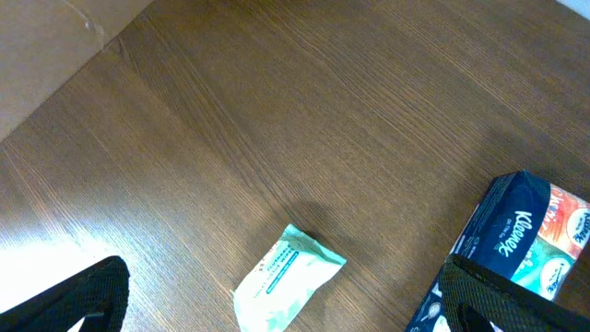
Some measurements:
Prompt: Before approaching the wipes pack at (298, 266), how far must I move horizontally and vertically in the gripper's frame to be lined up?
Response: 0.3 cm to the right / 14.0 cm down.

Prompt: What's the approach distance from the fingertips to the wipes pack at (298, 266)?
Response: Approx. 14.5 cm.

